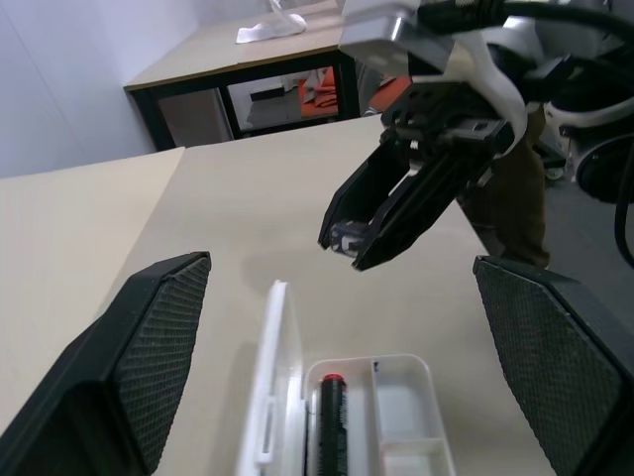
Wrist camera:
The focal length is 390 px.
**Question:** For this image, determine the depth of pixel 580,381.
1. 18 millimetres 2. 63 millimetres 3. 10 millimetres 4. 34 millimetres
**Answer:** 2.

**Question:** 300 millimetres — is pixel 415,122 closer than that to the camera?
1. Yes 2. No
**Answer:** 1.

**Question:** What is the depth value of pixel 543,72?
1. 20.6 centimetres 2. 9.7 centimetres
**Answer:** 1.

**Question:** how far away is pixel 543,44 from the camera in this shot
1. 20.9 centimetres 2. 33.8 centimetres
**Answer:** 1.

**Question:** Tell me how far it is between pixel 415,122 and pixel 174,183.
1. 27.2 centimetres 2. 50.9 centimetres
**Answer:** 2.

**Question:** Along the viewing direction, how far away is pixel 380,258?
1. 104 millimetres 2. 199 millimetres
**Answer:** 2.

